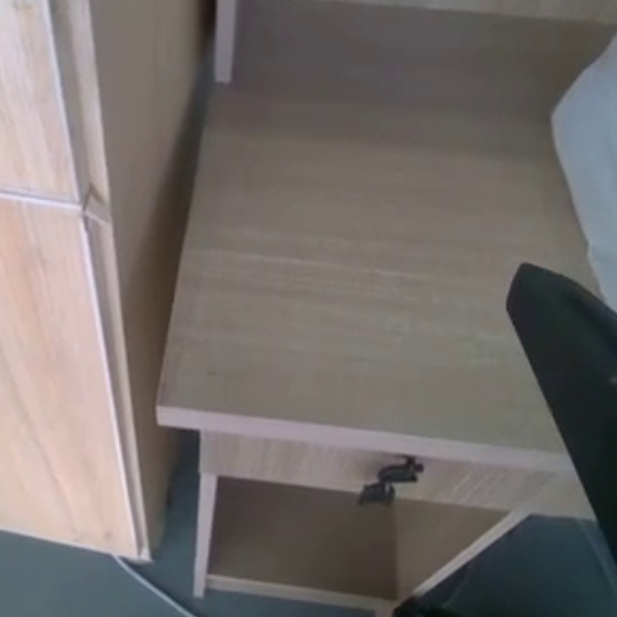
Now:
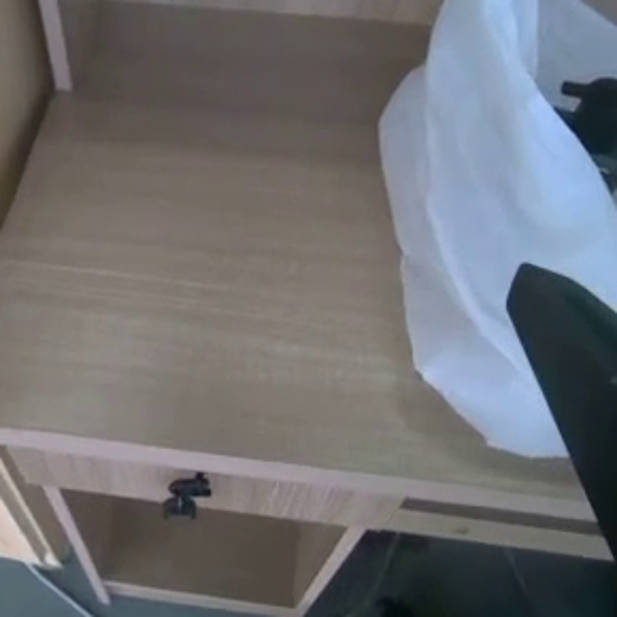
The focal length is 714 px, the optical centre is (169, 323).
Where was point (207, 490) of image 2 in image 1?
[414, 475]
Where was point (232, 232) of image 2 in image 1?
[417, 224]
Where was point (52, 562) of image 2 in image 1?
[144, 556]
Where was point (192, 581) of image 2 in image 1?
[292, 574]
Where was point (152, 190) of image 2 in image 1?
[329, 182]
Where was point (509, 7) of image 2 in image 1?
out of view
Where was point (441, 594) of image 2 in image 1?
[530, 587]
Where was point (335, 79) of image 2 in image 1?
[486, 73]
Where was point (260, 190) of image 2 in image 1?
[436, 182]
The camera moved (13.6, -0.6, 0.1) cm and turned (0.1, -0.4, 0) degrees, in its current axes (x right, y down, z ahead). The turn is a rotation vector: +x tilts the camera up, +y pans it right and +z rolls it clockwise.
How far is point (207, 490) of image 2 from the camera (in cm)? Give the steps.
Same point in image 1: (414, 475)
Lens distortion: small
Corrected for the turn = (414, 475) rotated by (-0.1, 0.4, 0) degrees = (420, 477)
Shift in x = 420 - 207 = 213 px
Pixels from centre = 420 - 169 = 251 px
Depth = (focal length * move right - pixels from centre * move ahead) / shift = (714 * 13.6 - 251 * 0.1) / 213 = (9710.4 - 25.1) / 213 = 9685.3 / 213 = 45.5 cm
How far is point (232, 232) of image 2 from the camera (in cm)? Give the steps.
Same point in image 1: (417, 224)
Lens distortion: small
Corrected for the turn = (417, 224) rotated by (-0.1, 0.4, 0) degrees = (423, 225)
Shift in x = 423 - 232 = 191 px
Pixels from centre = 423 - 169 = 254 px
Depth = (focal length * move right - pixels from centre * move ahead) / shift = (714 * 13.6 - 254 * 0.1) / 191 = (9710.4 - 25.4) / 191 = 9685 / 191 = 50.7 cm
